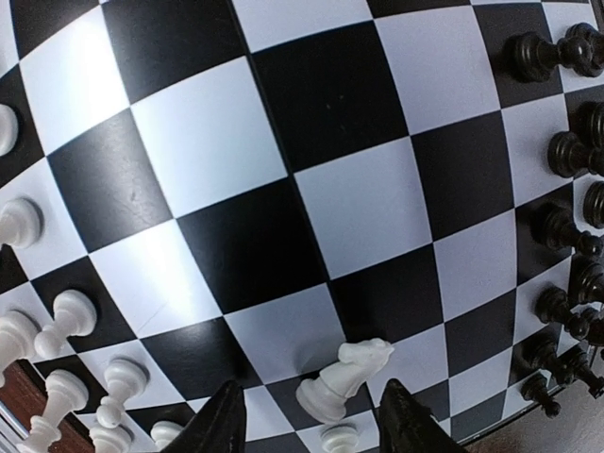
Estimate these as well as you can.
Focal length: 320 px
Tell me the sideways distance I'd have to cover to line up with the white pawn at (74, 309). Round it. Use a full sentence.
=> The off-center distance of the white pawn at (74, 309) from the gripper centerline is 7 centimetres to the left.
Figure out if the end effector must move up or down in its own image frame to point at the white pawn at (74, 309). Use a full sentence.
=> Going by the hand-eye camera, the hand must shift toward the white pawn at (74, 309) up.
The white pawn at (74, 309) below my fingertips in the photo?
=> No.
